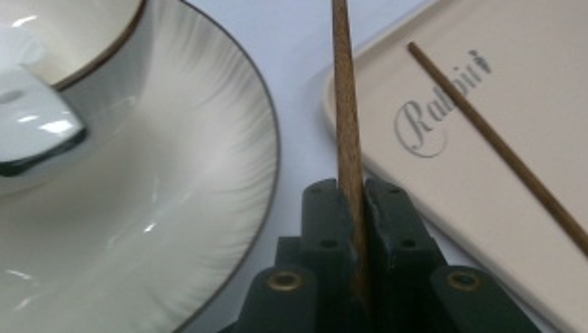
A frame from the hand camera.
Give the pixel coordinates of a chopstick.
column 531, row 185
Find the distance between the plate near column 195, row 197 and the point at column 243, row 249. [cm]
4.1
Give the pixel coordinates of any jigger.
Can't see any jigger.
Estimate the distance between the camera and the point at column 204, row 68. [cm]
19.1
